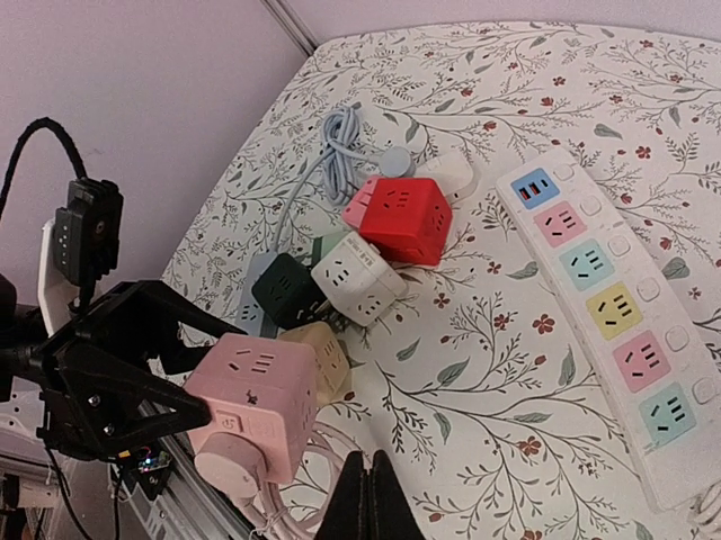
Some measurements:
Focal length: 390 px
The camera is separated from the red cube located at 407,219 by 31.6 cm.
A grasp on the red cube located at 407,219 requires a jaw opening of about 7.9 cm.
